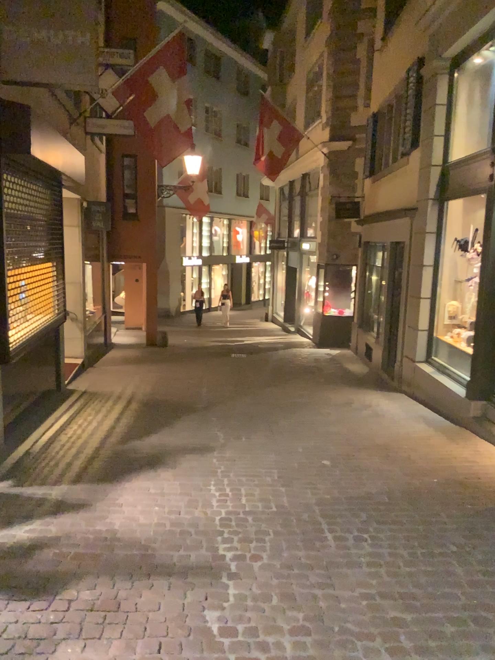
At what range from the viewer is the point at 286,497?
4.09 m

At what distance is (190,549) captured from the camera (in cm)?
324

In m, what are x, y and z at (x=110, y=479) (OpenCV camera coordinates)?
(-1.07, 1.23, 4.31)

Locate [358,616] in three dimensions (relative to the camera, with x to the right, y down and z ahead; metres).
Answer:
(0.54, 1.41, 2.64)

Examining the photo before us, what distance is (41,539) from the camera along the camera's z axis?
3289 millimetres

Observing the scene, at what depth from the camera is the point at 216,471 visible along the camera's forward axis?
457 centimetres

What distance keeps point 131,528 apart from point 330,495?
1.53 metres

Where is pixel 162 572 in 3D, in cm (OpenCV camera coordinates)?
(-45, 135, 296)

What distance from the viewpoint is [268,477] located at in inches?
177

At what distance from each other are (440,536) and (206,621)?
1.71 meters

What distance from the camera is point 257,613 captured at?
104 inches

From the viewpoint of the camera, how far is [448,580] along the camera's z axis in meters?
2.99

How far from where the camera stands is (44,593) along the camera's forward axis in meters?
2.73

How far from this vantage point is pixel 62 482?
13.9 feet
